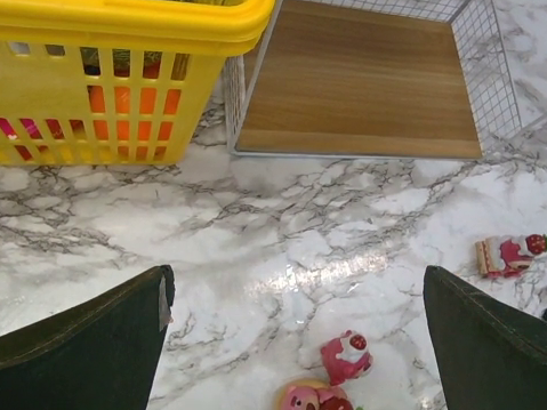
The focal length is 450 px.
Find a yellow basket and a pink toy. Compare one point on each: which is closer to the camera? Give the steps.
Yellow basket: at (27, 104), depth ≈ 27.1 cm
Pink toy: at (347, 358), depth ≈ 36.5 cm
Depths: 27.1 < 36.5
Answer: yellow basket
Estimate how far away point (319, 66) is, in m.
0.491
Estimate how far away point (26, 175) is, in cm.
38.1
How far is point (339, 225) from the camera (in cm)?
45.9
